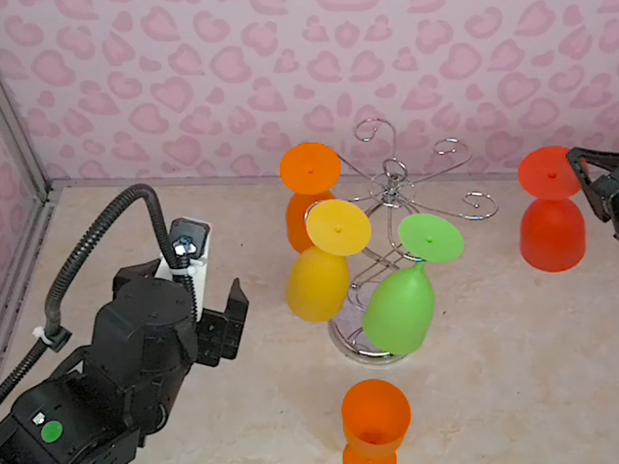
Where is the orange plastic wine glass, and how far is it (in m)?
(374, 409), 0.776 m
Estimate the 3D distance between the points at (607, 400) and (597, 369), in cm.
5.1
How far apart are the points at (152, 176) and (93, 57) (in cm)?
27.6
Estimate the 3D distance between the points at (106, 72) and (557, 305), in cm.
84.6
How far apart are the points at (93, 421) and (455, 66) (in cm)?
84.4
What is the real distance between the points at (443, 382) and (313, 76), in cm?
54.8
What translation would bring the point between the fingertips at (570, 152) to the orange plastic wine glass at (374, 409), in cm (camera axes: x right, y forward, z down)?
-22.2, 4.4, 30.7
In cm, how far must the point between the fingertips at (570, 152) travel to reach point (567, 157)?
0.7
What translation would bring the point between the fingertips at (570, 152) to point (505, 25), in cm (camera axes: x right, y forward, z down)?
1.3, 29.2, -24.2
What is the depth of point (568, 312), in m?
1.04
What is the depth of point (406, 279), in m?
0.74
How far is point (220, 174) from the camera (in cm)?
125.4
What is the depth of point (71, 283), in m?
0.41
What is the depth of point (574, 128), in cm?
117.4
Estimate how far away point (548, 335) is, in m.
1.02
